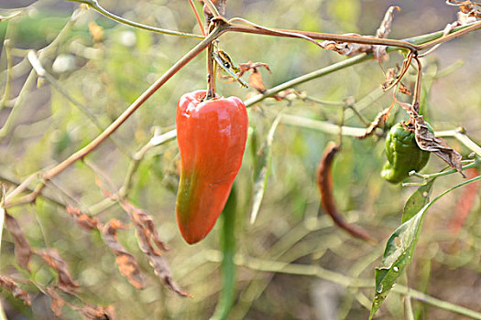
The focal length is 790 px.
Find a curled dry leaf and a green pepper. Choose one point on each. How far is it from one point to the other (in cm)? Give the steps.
Curled dry leaf: pixel (146, 240), depth ≈ 60.3 cm
Green pepper: pixel (402, 154), depth ≈ 57.6 cm
Offset across the image ≈ 20.1 cm
Depth offset = 60.3 - 57.6 = 2.7 cm
Distance = √(offset across the image² + depth offset²) = √(20.1² + 2.7²) = 20.3 cm
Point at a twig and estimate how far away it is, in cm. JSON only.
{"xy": [133, 106], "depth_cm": 51.1}
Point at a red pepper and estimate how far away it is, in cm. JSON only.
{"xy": [207, 158], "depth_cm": 51.6}
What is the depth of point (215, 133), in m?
0.512
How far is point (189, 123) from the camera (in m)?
0.517
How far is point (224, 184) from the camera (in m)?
0.536
